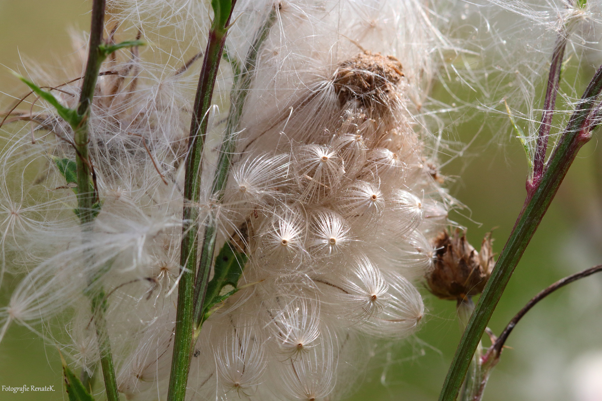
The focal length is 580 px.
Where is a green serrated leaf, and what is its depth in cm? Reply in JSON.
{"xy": [225, 276], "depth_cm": 8.7}
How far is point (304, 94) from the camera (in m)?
0.093
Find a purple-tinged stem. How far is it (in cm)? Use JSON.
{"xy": [548, 112], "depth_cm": 8.4}
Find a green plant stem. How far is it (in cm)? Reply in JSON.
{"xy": [226, 163], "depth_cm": 8.7}
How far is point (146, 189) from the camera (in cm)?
8.9
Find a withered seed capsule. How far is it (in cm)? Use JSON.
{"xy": [459, 266], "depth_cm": 10.1}
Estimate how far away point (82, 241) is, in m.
0.074
